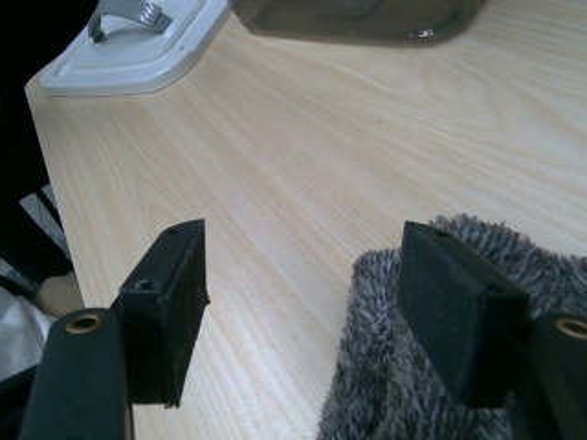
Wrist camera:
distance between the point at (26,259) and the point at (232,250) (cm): 41.0
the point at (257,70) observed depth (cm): 31.0
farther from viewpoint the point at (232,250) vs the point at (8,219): point at (8,219)
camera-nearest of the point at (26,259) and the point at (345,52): point at (345,52)
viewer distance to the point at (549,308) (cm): 12.3
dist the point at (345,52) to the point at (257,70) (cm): 7.1
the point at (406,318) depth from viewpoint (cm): 10.0
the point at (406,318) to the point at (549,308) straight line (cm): 5.3
